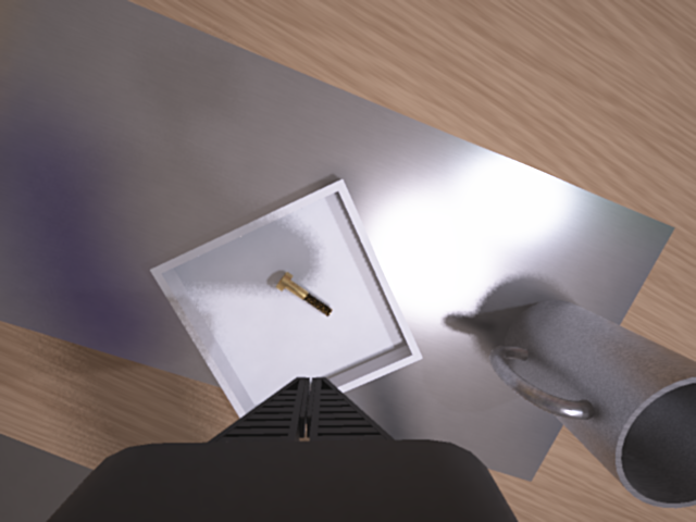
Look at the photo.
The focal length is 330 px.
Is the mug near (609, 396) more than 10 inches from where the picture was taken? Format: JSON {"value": false}
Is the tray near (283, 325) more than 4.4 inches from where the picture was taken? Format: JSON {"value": true}
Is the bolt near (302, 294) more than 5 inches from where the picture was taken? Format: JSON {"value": true}
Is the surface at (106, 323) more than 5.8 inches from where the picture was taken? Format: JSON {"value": true}
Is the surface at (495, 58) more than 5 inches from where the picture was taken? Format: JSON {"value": true}
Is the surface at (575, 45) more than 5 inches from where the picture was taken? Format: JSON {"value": true}
